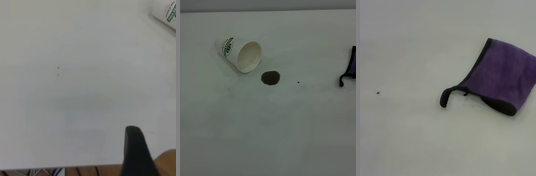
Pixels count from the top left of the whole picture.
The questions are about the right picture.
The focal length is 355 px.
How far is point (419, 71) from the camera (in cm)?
58.2
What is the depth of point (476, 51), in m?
0.606
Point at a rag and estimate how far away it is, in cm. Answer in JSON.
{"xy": [507, 78], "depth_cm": 57.4}
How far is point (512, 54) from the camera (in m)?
0.597
